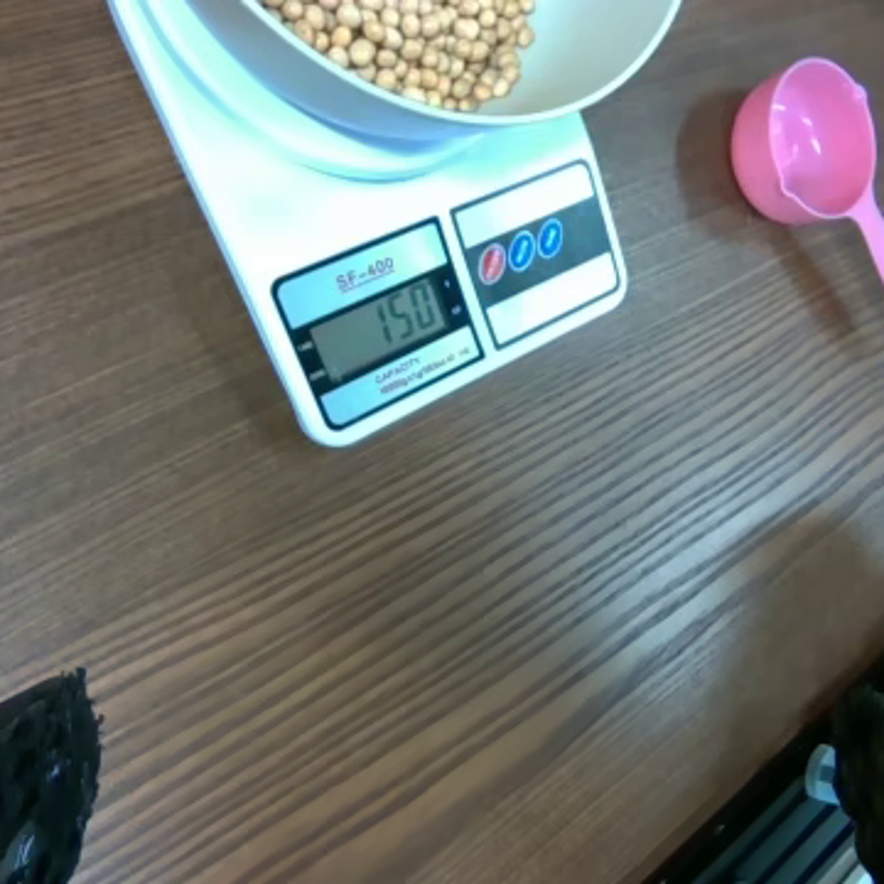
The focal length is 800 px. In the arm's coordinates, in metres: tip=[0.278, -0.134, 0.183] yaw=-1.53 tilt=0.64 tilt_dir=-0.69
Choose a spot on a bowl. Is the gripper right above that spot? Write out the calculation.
Bowl: pixel (600, 35)
Where the gripper would land: (223, 541)
Offset right in the image ≈ 0.099 m
Offset up in the image ≈ 0.161 m
Image right, in the arm's axes = (cos(yaw), sin(yaw)) = (cos(-1.53), sin(-1.53)) = (0.041, -0.999)
Image up, in the arm's axes = (-sin(yaw), cos(yaw)) = (0.999, 0.041)
Move = offset right × image right + offset up × image up = 0.099 × (0.041, -0.999) + 0.161 × (0.999, 0.041) = (0.165, -0.092) m
Target = tip + move = (0.278, -0.134) + (0.165, -0.092) = (0.443, -0.226) m
Length of the move = √(0.165² + (-0.092)²) = 0.189 m
Lined up (within 0.02 m)? 0.189 ≥ 0.02, so no
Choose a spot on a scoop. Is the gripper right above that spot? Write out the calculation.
Scoop: pixel (804, 143)
Where the gripper would land: (223, 541)
Offset right in the image ≈ 0.271 m
Offset up in the image ≈ 0.185 m
Image right, in the arm's axes = (cos(yaw), sin(yaw)) = (cos(-1.53), sin(-1.53)) = (0.041, -0.999)
Image up, in the arm's axes = (-sin(yaw), cos(yaw)) = (0.999, 0.041)
Move = offset right × image right + offset up × image up = 0.271 × (0.041, -0.999) + 0.185 × (0.999, 0.041) = (0.196, -0.263) m
Target = tip + move = (0.278, -0.134) + (0.196, -0.263) = (0.474, -0.397) m
Length of the move = √(0.196² + (-0.263)²) = 0.328 m
Lined up (within 0.02 m)? 0.328 ≥ 0.02, so no
